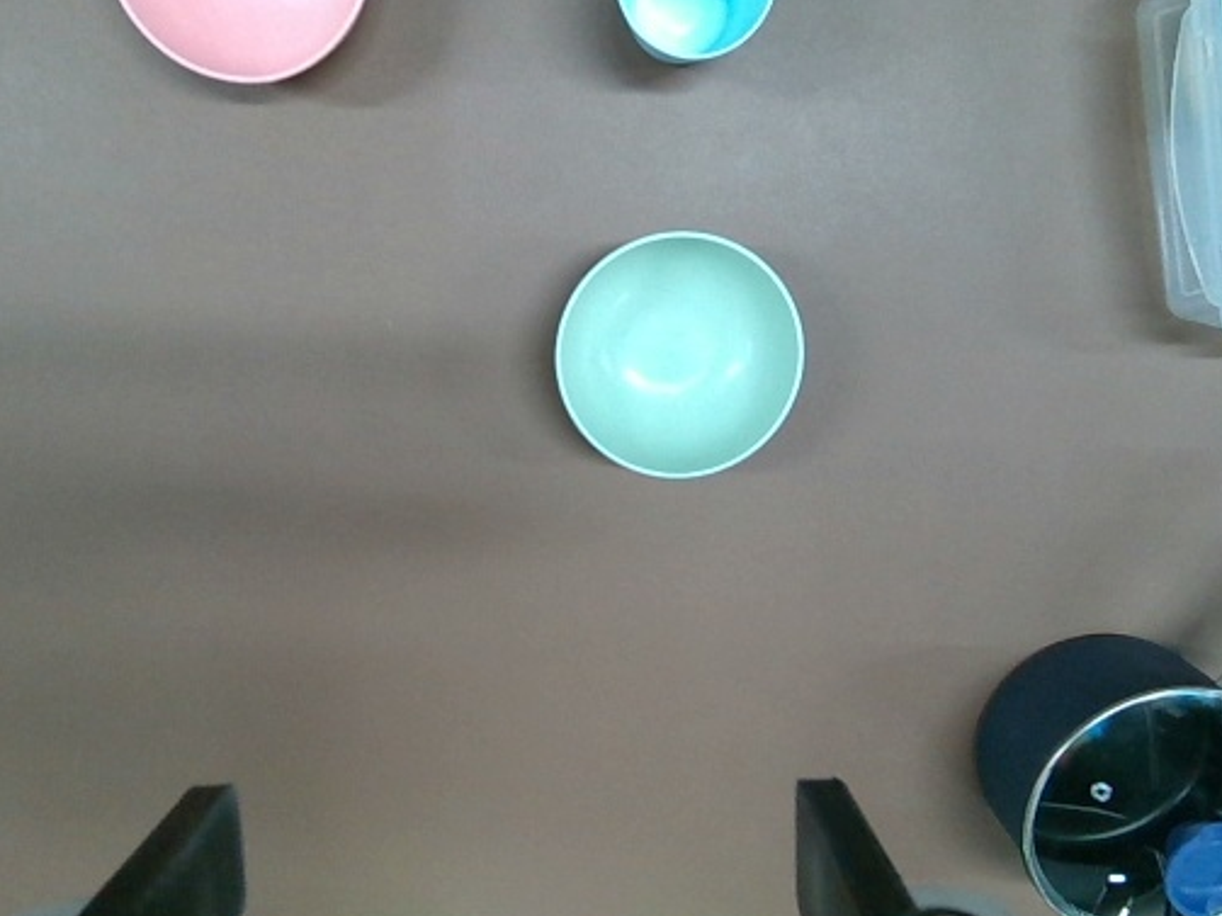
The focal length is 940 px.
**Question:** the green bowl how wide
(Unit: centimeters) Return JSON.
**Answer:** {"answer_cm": 14}

